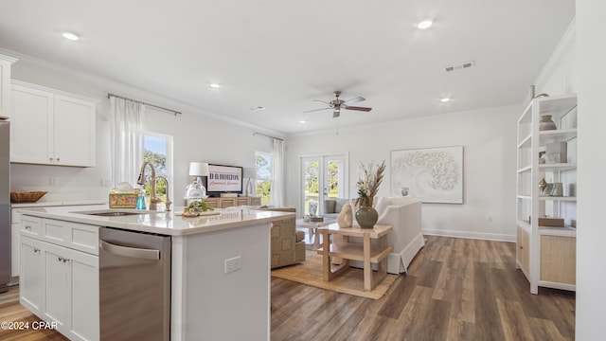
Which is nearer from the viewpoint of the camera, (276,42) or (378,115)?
(276,42)

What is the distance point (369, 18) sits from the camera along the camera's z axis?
8.67 feet

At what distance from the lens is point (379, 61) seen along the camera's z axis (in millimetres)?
3543

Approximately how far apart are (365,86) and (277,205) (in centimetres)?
455

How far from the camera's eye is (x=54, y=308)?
203cm

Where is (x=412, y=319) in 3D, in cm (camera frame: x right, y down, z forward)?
(91, 124, 234)

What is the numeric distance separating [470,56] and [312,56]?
1.91 meters

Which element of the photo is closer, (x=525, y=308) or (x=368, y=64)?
(x=525, y=308)

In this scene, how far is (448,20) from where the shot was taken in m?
2.66

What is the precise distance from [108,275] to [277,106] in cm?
450

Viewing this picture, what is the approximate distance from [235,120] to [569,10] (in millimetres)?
5787

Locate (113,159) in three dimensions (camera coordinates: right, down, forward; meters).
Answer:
(-2.88, -0.17, 4.26)

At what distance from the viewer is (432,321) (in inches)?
90.9

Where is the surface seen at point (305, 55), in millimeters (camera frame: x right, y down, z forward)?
(29, -1397, 3406)

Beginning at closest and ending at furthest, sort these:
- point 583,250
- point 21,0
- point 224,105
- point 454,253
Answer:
point 583,250
point 21,0
point 454,253
point 224,105

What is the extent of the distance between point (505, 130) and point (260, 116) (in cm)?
508

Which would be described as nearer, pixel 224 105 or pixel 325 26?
pixel 325 26

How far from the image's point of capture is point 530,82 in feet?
14.1

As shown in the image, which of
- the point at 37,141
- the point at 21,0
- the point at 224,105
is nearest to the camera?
the point at 21,0

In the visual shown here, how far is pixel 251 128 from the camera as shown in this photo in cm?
724

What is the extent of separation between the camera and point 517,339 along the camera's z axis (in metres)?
2.03

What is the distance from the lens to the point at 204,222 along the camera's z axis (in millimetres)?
1495

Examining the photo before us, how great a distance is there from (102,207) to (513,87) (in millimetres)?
5849
